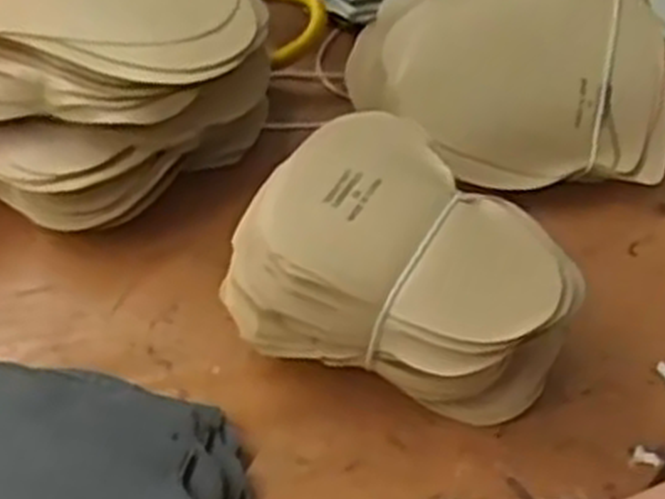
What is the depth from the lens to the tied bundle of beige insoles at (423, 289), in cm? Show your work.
Edges: (249, 204), (563, 342)
Real span across the line of sight ≈ 16.0 cm
Span in pixels = √((563 - 249)² + (342 - 204)²) = 343 px
Focal length ≈ 1040 px
Distance = focal length · real span / span in pixels = 1040 · 16.0 / 343 = 48.5 cm
